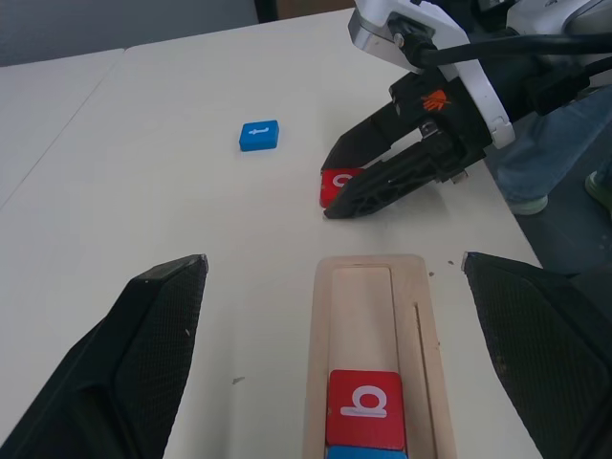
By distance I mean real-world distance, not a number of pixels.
Between point (419, 72) and point (425, 392), the distance is 169 mm.
From the look of it, point (425, 392) is 153 mm from the camera.
Of point (419, 72) and point (246, 428), the one in front from the camera's view is point (246, 428).
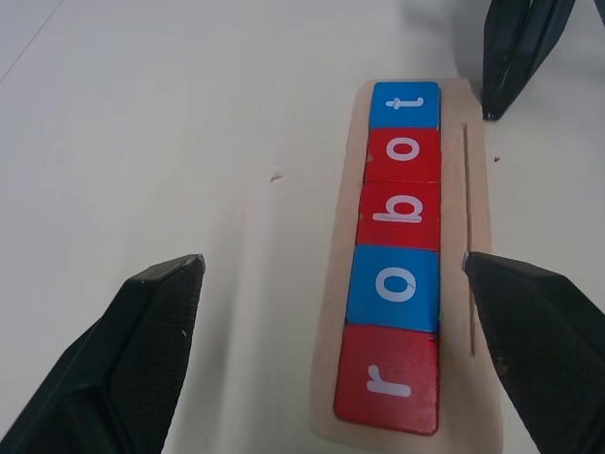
Between point (336, 369) and point (298, 138), the distance is 110 mm.
From the look of it, the tray at (479, 191) is 146 mm from the camera.
Of point (336, 369) and point (509, 262), the one in front from the camera's view is point (509, 262).
